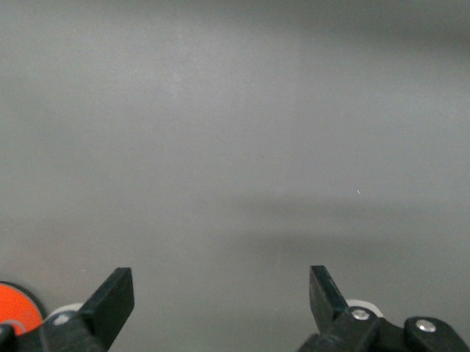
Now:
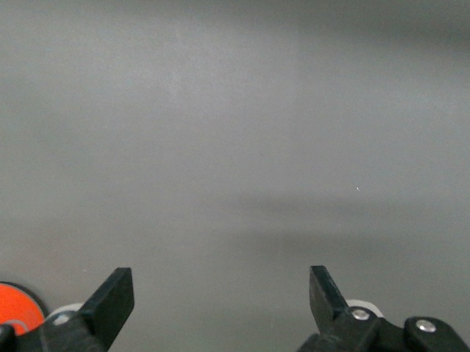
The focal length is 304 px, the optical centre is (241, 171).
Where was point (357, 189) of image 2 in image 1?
[358, 191]
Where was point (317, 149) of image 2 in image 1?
[317, 151]
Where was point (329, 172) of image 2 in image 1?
[330, 173]
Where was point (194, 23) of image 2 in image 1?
[196, 23]
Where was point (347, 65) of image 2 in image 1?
[348, 67]
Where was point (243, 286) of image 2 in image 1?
[243, 287]
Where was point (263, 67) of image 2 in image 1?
[264, 68]
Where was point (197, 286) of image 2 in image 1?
[196, 287]
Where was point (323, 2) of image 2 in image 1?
[325, 4]
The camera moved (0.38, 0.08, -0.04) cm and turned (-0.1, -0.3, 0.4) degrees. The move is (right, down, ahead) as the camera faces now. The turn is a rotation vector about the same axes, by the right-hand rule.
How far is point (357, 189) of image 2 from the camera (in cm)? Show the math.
Same point in image 1: (358, 191)
Lens distortion: small
With the camera's turn undone = (358, 191) rotated by (0.1, 0.3, -0.4) degrees = (360, 190)
Disparity in x = 360 - 357 = 3 px, too small to triangulate
Depth by eye ~ 56.7 cm
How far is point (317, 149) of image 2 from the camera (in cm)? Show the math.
Same point in image 1: (317, 151)
Lens distortion: small
With the camera's turn undone = (317, 151) rotated by (0.1, 0.3, -0.4) degrees = (319, 150)
Disparity in x = 319 - 317 = 2 px, too small to triangulate
Depth by eye ~ 55.3 cm
